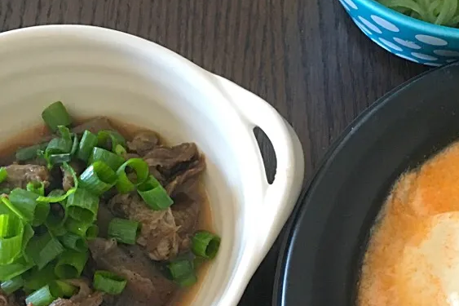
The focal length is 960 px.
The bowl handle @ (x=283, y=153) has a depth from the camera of 14.2 in.
